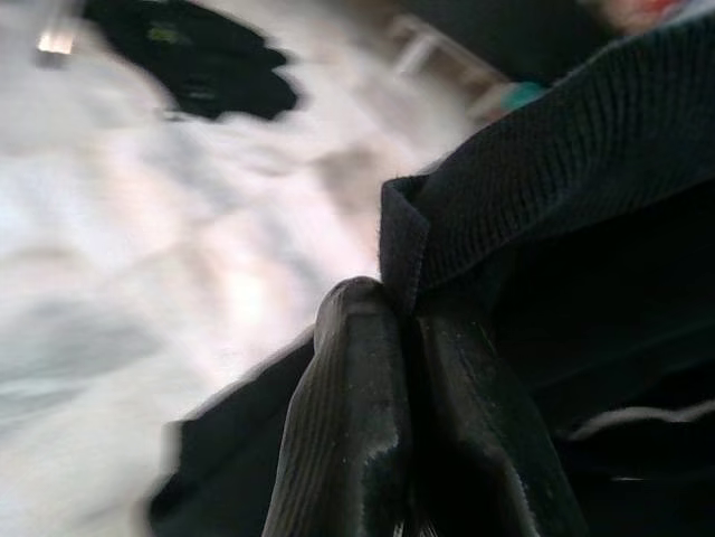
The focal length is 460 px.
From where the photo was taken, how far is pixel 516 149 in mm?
68

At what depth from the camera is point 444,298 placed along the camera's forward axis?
71 millimetres

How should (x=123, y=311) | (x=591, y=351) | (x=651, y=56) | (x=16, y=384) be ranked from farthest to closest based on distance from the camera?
(x=123, y=311), (x=16, y=384), (x=591, y=351), (x=651, y=56)

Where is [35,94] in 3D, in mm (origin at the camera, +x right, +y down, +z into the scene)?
(-597, -316, 824)

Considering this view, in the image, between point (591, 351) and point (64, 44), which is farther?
point (64, 44)

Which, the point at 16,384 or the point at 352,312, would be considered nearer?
the point at 352,312

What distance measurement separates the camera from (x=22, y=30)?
2.847 ft

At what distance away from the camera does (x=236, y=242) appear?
2.954 ft

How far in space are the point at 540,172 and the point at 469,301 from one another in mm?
22

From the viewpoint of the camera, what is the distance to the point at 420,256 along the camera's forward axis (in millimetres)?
73

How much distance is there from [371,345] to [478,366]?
15mm

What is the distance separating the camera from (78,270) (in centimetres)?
75.1

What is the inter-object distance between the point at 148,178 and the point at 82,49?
323 mm

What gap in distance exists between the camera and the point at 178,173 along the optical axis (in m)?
0.901

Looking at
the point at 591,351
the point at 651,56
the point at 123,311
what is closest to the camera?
the point at 651,56

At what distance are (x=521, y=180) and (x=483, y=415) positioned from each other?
3.4cm

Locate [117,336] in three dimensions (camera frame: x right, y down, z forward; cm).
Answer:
(-39.6, 11.1, 73.2)

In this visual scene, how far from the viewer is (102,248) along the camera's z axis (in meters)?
0.775

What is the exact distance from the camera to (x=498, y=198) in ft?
0.225

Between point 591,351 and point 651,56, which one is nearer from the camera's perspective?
point 651,56

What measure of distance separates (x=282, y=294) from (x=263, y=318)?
6.8cm

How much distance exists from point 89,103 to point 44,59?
0.114 metres

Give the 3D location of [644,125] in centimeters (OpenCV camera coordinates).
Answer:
(3.9, -2.0, 6.3)
